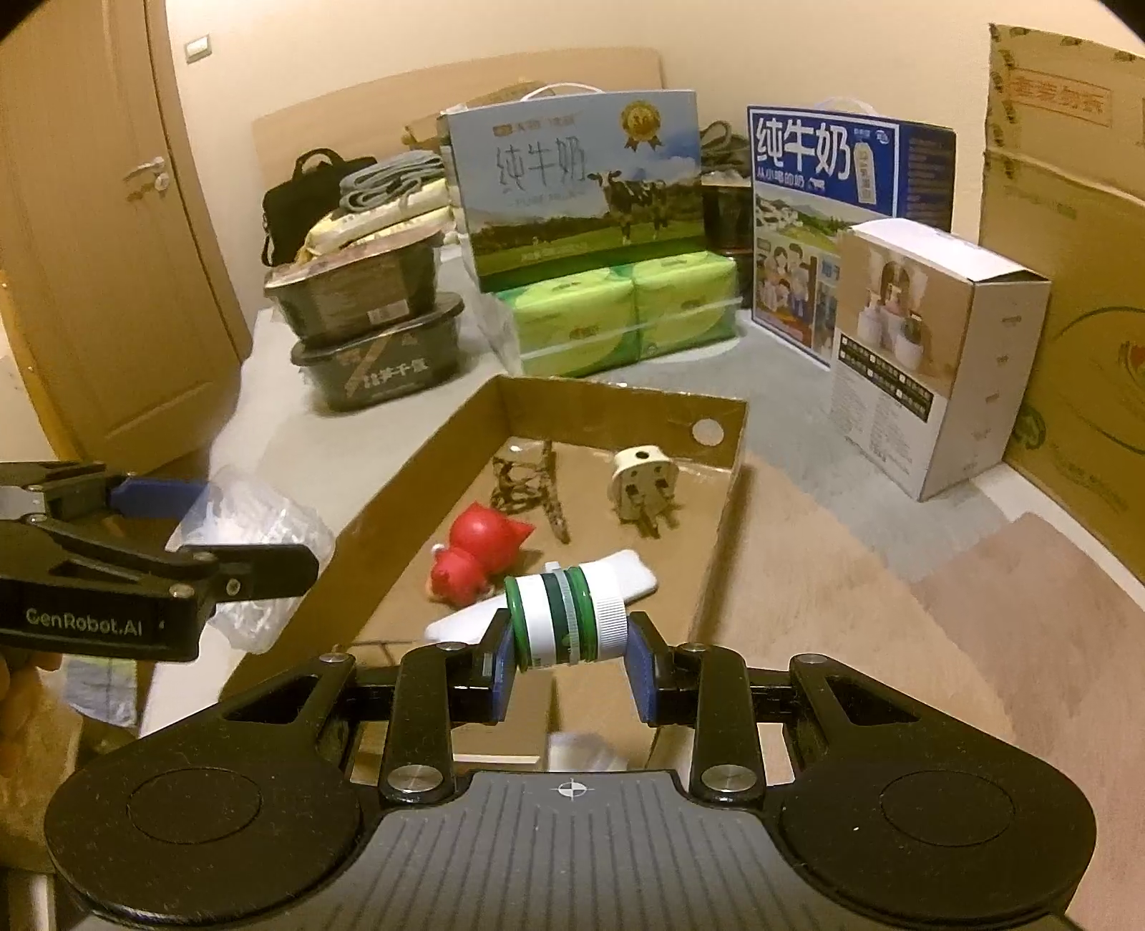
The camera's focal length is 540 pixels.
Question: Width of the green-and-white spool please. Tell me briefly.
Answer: My estimate is 2.9cm.

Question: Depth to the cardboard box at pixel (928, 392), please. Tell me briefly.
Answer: 31.3cm.

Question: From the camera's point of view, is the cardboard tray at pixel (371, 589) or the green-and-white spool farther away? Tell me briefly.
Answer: The cardboard tray is farther.

